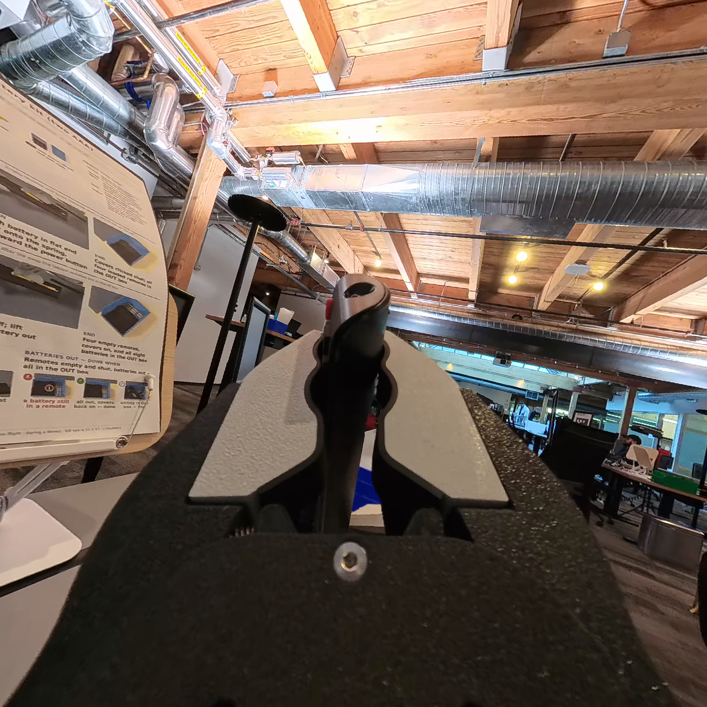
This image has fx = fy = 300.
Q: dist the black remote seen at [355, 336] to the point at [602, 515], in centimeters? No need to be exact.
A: ~559 cm
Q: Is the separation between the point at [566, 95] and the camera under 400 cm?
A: yes
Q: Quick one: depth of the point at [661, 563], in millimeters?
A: ~2912 mm
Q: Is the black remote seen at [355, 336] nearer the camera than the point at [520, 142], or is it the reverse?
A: the black remote seen at [355, 336]
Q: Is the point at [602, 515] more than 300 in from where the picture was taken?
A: no
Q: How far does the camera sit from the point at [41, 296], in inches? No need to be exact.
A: ~12 in
